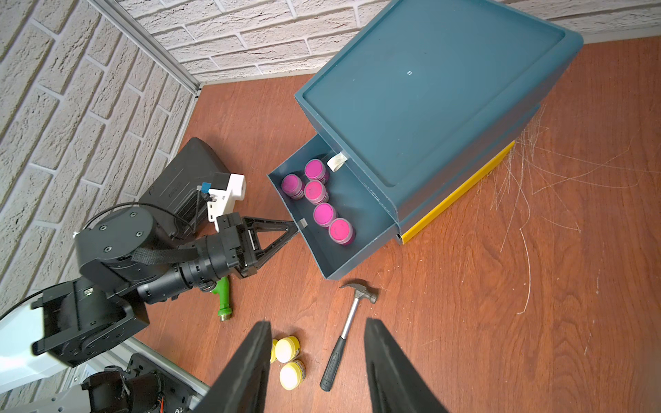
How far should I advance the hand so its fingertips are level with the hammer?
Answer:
approx. 223mm
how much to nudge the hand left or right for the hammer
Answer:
69mm to the right
